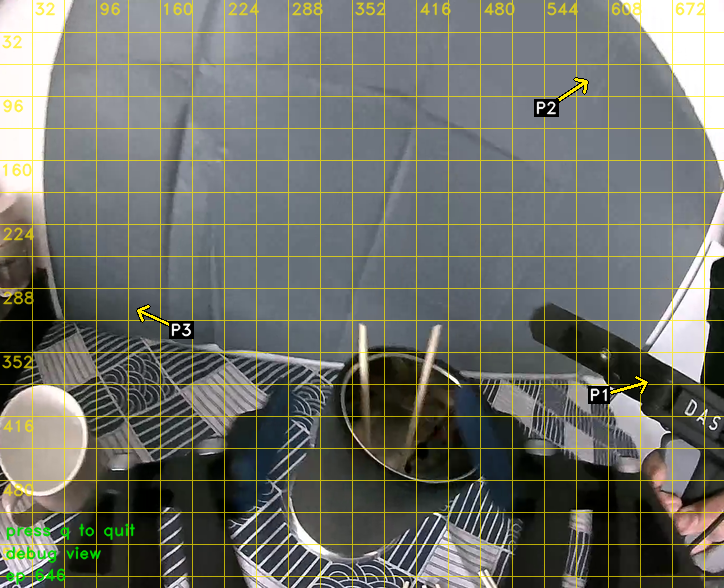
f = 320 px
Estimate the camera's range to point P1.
3.5 in
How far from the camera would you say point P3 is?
12.5 in
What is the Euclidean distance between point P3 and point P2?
23.2 in
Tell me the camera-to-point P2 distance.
9.6 in
